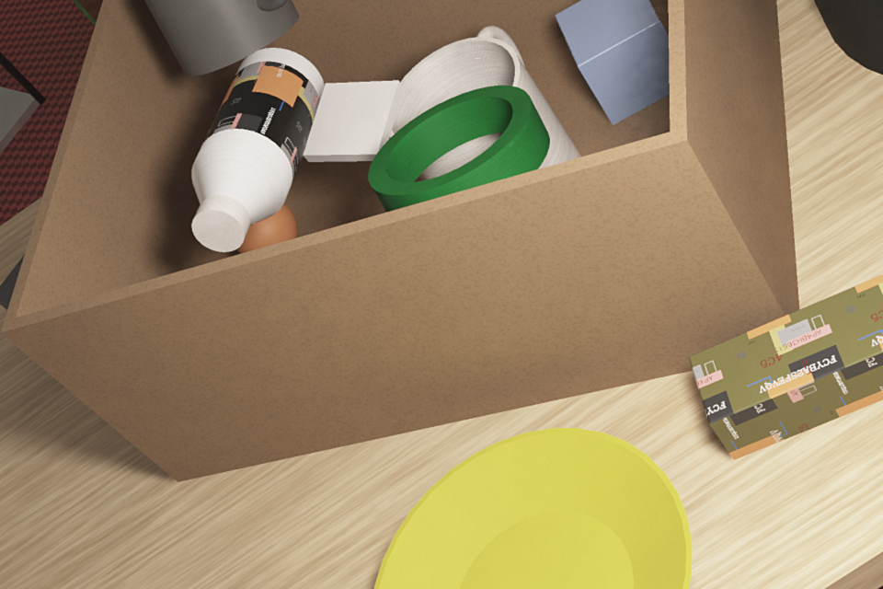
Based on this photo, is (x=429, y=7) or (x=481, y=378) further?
(x=429, y=7)

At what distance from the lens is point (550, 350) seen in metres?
0.837

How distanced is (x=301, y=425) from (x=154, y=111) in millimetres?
256

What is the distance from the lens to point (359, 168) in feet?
3.519

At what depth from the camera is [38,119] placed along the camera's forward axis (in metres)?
2.684

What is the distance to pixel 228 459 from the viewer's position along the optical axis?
955 millimetres

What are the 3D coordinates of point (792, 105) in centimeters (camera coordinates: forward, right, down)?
(92.0, 20.6, -11.1)

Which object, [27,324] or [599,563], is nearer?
[599,563]

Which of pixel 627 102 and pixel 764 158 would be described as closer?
pixel 764 158

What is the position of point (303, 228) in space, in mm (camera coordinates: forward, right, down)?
(1063, -93, -45)

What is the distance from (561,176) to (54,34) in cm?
227.3

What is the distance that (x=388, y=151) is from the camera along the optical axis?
2.827ft

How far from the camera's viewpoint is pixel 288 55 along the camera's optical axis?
0.953 meters

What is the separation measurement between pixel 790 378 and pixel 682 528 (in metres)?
0.090

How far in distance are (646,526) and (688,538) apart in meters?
0.036

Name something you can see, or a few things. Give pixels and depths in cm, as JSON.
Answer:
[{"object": "bottle", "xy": [254, 145], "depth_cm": 88.5}]

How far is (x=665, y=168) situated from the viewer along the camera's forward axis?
0.717 meters

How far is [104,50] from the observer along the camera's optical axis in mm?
1003
